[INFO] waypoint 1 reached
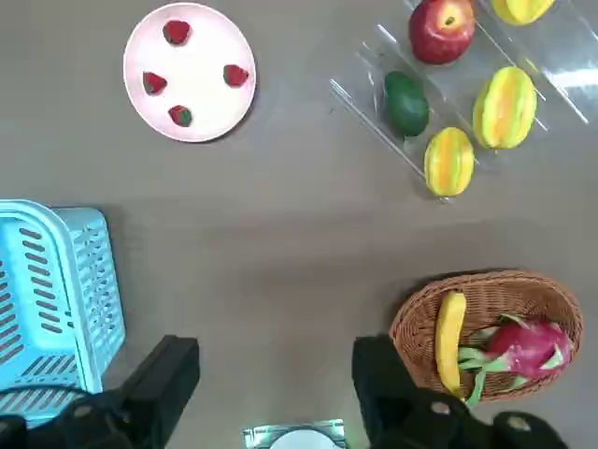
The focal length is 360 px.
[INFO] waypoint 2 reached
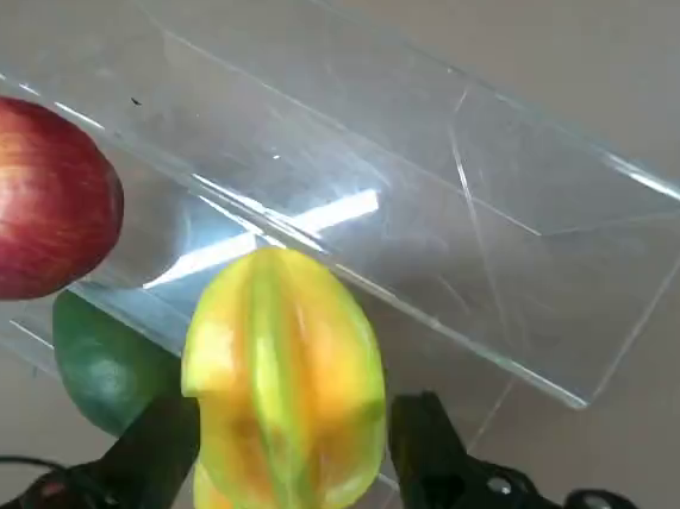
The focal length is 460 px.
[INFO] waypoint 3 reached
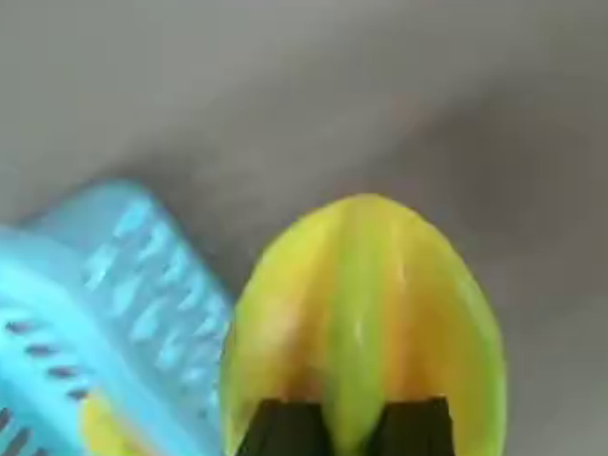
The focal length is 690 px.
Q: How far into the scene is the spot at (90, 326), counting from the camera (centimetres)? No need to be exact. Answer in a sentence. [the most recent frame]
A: The z-distance from the camera to the spot at (90, 326) is 29 cm.
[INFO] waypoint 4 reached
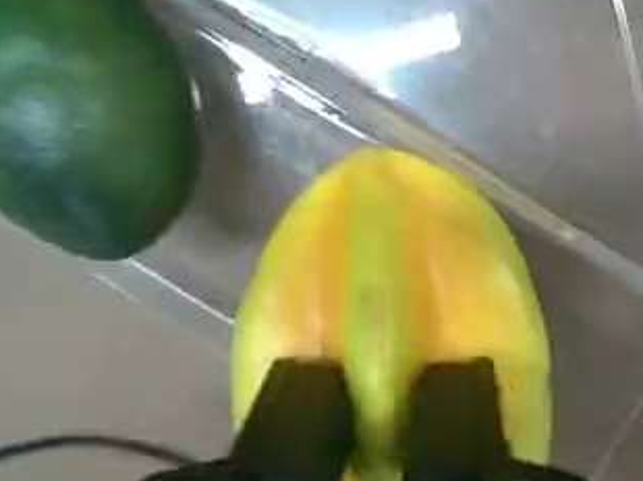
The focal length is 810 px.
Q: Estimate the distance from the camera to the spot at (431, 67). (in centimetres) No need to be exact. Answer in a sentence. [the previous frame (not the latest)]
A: Measured from the camera, the spot at (431, 67) is 41 cm away.
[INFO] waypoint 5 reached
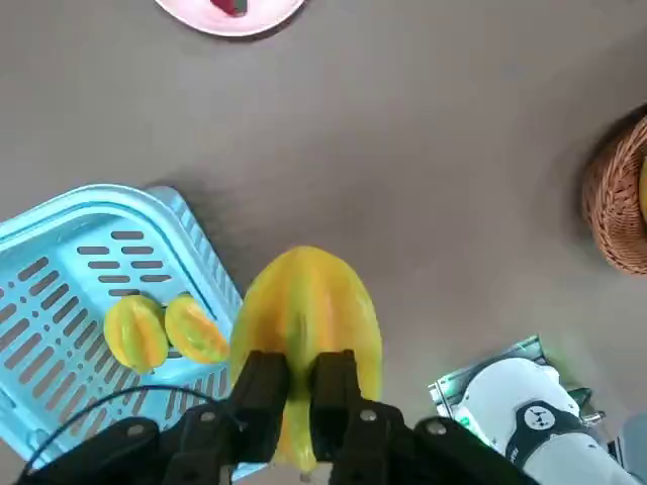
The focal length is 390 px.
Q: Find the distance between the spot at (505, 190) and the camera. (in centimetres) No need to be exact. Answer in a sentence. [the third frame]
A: The picture puts the spot at (505, 190) at a depth of 43 cm.
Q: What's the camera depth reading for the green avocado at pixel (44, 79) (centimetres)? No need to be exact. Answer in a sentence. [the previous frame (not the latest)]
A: Along the camera's viewing axis, the green avocado at pixel (44, 79) is 17 cm out.
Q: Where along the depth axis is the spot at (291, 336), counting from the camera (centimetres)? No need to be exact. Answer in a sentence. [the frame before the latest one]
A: The z-distance from the camera to the spot at (291, 336) is 16 cm.
